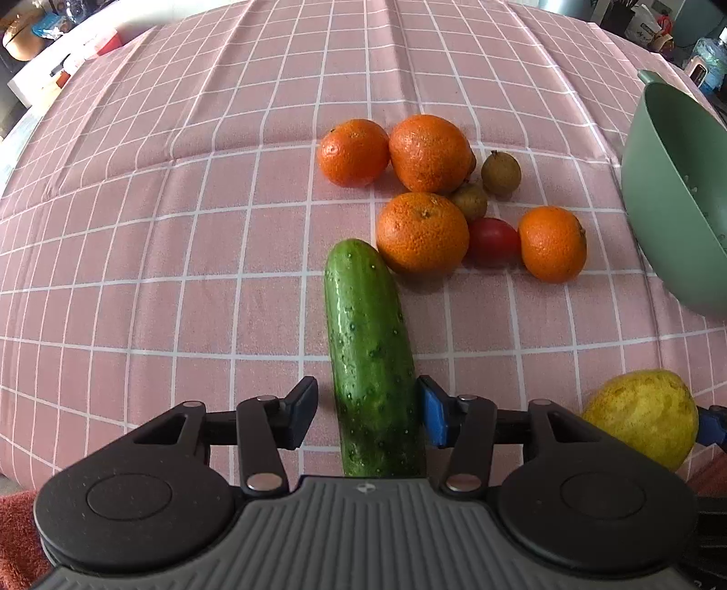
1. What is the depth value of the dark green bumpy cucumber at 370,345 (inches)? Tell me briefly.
5.2 in, roughly.
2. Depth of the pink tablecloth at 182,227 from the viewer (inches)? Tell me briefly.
7.8 in from the camera.
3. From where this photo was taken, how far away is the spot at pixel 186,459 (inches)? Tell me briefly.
2.4 in or so.
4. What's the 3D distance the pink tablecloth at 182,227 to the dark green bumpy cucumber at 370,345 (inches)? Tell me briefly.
6.1 in or so.
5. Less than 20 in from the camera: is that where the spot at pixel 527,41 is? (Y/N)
Y
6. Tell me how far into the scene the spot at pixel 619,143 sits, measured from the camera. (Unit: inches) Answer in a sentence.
Its depth is about 8.4 in.
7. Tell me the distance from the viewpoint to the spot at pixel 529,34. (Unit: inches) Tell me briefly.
Looks like 10.6 in.
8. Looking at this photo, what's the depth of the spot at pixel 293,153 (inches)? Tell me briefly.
8.3 in.
